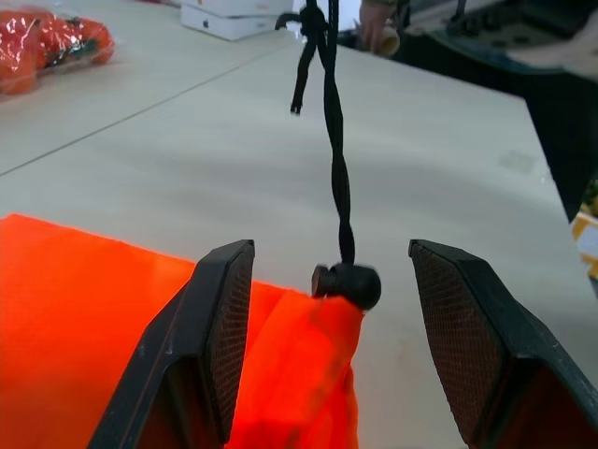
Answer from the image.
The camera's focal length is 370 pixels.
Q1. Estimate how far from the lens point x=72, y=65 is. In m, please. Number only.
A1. 0.359

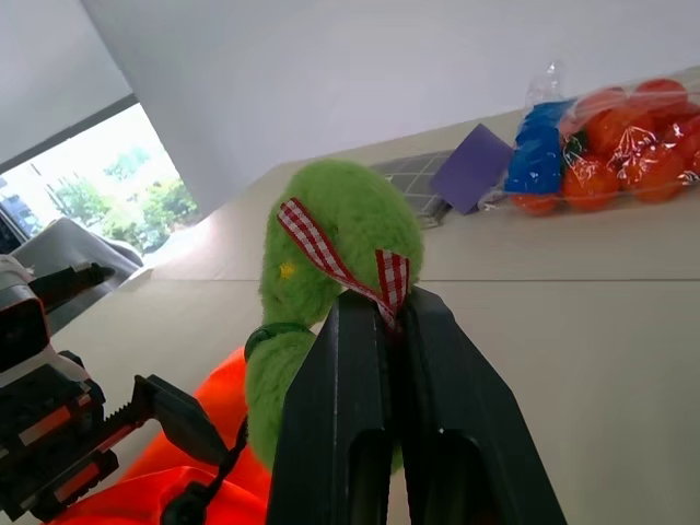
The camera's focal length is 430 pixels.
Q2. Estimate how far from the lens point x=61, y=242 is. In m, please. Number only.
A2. 0.967

